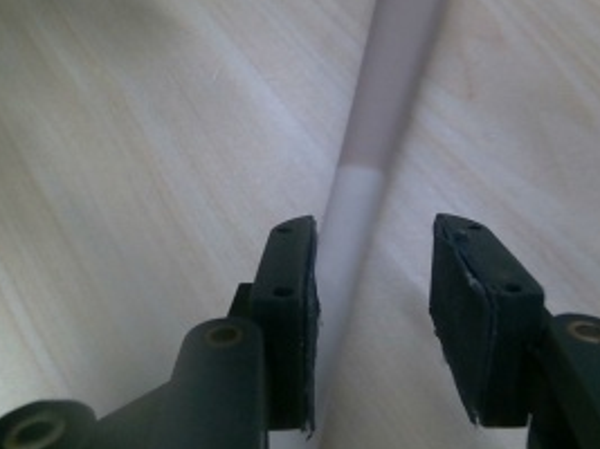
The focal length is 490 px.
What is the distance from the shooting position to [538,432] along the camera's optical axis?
0.226 feet

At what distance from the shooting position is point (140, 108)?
0.566 feet

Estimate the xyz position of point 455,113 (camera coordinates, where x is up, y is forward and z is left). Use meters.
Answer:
(0.035, 0.152, -0.049)

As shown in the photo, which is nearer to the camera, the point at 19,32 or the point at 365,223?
the point at 365,223

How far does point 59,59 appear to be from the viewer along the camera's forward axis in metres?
0.185

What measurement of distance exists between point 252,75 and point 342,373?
4.04 inches

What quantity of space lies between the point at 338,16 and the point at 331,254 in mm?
86

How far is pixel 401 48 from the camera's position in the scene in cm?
15.7

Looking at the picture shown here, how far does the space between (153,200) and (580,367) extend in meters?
0.134

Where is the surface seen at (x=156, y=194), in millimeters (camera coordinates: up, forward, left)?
(10, 162, 46)

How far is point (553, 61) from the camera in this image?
15.1cm

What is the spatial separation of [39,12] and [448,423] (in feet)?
0.672

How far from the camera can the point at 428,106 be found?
0.154 meters

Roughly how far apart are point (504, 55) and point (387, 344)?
0.330 feet

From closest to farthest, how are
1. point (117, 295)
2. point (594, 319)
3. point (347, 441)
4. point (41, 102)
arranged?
point (594, 319), point (347, 441), point (117, 295), point (41, 102)

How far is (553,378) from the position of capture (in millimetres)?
64

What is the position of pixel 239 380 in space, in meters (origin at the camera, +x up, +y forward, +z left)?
(-0.020, 0.062, 0.007)

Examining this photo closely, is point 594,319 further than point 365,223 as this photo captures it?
No

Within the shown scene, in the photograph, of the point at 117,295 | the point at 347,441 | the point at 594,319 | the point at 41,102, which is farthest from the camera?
the point at 41,102

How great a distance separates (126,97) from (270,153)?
58mm

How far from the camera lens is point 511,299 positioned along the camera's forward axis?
0.228 feet

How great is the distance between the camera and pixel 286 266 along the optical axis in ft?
0.268

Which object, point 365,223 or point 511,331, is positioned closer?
point 511,331
